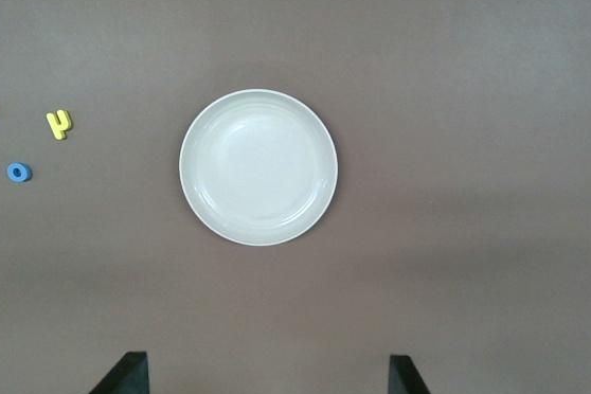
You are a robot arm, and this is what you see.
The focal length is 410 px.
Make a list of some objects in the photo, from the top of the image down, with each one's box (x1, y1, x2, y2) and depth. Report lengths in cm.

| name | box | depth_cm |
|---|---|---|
| white plate | [179, 89, 338, 246] | 53.5 |
| yellow letter | [47, 110, 72, 140] | 51.9 |
| blue letter o | [7, 162, 32, 182] | 53.6 |

